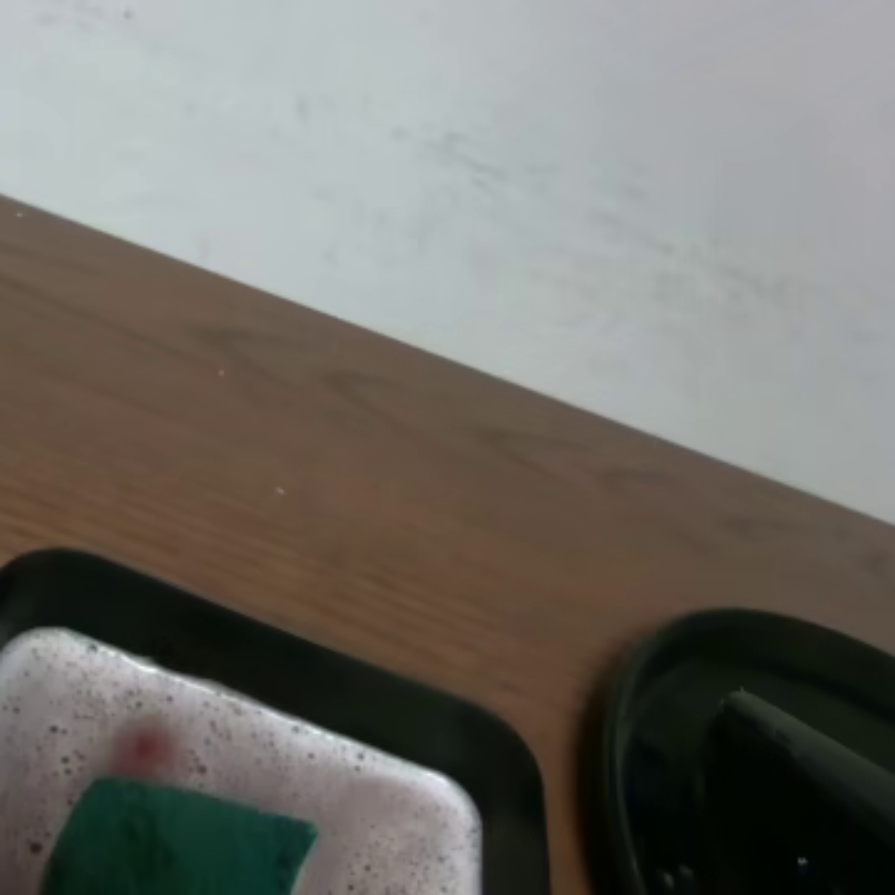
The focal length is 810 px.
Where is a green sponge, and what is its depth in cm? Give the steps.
Pixel: (177, 849)
Endpoints: (60, 836), (316, 836)
Apparent size = 316 − 60 = 256 px
True size ≈ 7.0 cm
Distance = focal length × true size / apparent size = 810 × 7.0 / 256 = 22.1 cm
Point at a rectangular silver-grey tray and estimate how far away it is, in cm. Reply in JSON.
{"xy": [267, 650], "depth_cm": 27.4}
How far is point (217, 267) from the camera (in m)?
0.577
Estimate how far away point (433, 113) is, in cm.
51.9
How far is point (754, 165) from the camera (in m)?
0.540
